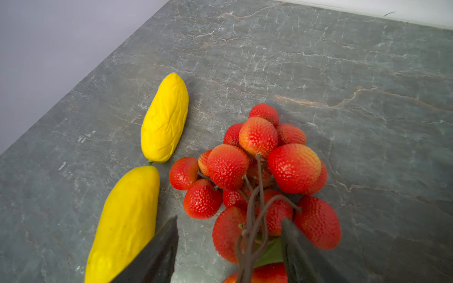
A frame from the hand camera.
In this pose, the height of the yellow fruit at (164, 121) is 4.9cm.
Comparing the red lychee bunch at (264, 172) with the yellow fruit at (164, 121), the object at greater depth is the yellow fruit.
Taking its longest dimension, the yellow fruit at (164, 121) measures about 11.9cm.
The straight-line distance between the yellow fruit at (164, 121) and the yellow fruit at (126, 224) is 11.2cm.
